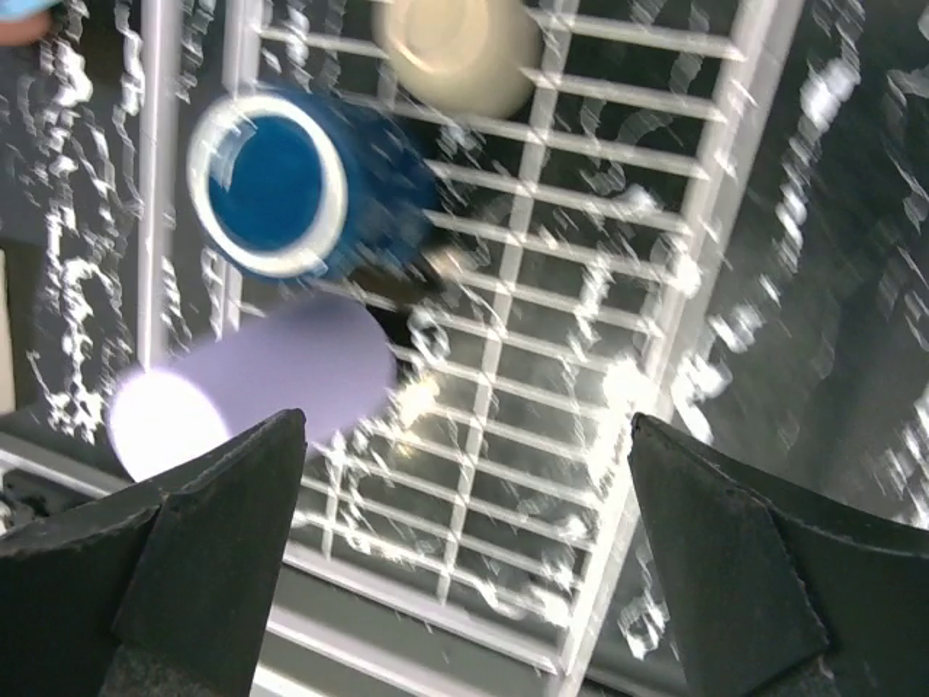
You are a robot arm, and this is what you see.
How far does the hand need to go straight ahead to be even with the dark blue mug at (x=311, y=188)?
[A] 76 millimetres
[B] 48 millimetres
[C] 120 millimetres
Answer:
C
How far does the hand need to go straight ahead to be even with the lavender tumbler at (x=317, y=356)?
[A] 18 millimetres
[B] 96 millimetres
[C] 55 millimetres
[D] 32 millimetres
Answer:
B
Where's the lavender tumbler at (x=317, y=356) relative to the claw, left or right?
[A] right
[B] left
Answer:
B
